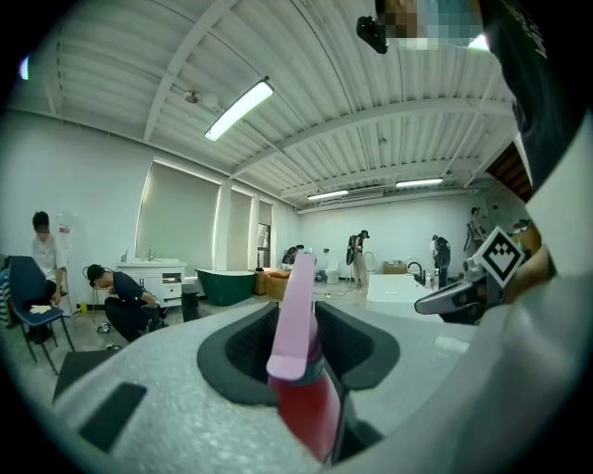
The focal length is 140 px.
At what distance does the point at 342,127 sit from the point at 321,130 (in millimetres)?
328

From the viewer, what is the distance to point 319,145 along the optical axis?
234.1 cm

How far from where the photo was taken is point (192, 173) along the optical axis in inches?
95.37

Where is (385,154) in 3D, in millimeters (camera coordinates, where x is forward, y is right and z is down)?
(2372, 1843, -1669)

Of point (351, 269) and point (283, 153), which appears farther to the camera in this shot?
point (351, 269)

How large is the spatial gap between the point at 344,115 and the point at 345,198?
2.78 metres

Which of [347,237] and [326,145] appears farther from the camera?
[347,237]

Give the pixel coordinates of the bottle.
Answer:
(308, 399)

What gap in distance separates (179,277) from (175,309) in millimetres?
590

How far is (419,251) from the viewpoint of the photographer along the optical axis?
350.3 cm

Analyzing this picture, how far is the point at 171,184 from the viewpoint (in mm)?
2097

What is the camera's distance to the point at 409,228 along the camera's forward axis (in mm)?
3737

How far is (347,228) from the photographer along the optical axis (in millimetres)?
4723

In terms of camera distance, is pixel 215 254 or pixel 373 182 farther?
pixel 373 182

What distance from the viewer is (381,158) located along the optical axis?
2.54 metres

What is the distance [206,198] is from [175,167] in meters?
0.93

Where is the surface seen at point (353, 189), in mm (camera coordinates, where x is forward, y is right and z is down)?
(4071, 1767, -1415)

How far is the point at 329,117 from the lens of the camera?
169.1cm
